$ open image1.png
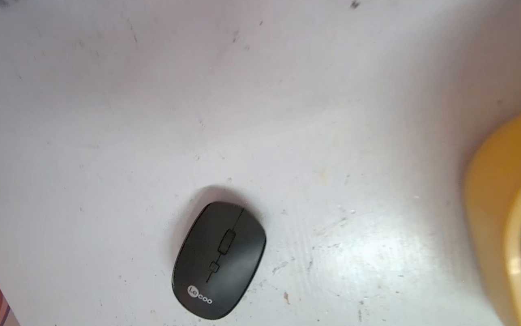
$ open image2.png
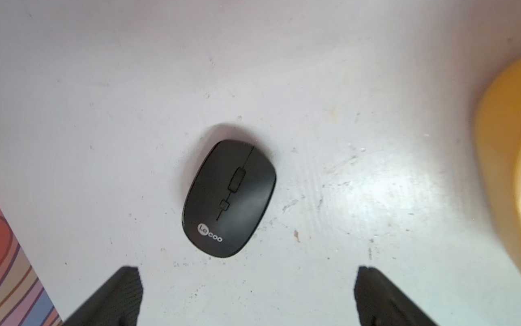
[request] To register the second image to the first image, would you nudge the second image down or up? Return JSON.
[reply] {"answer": "down"}
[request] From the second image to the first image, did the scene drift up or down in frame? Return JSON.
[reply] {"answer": "down"}
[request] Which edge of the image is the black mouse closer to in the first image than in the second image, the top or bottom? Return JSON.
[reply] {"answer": "bottom"}
